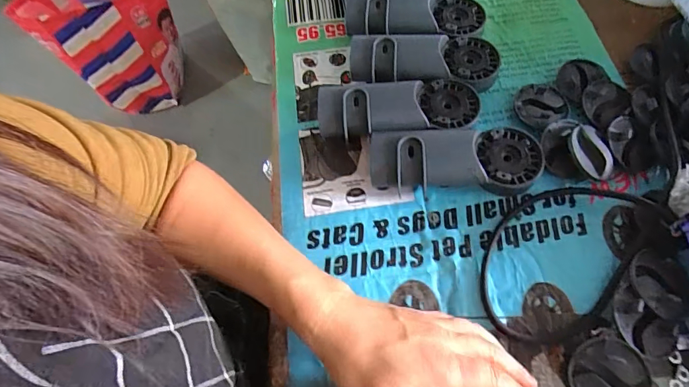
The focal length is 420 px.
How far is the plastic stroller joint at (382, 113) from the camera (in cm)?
42.5
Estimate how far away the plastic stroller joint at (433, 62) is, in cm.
45.9
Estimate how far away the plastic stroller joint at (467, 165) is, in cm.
39.8
